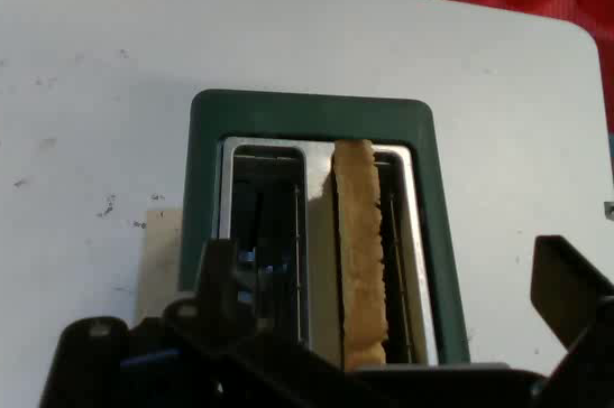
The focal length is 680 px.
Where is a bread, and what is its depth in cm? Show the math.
Location: (356, 172)
Opposite edges: (340, 255), (381, 253)
Size in the image = √((381 − 340)² + (255 − 253)²) = 41 px
True size ≈ 1.5 cm
Distance from the camera = focal length × true size / size in the image = 680 × 1.5 / 41 = 24.9 cm
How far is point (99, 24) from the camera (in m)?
0.585
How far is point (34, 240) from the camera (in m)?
0.468
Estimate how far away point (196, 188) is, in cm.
32.4
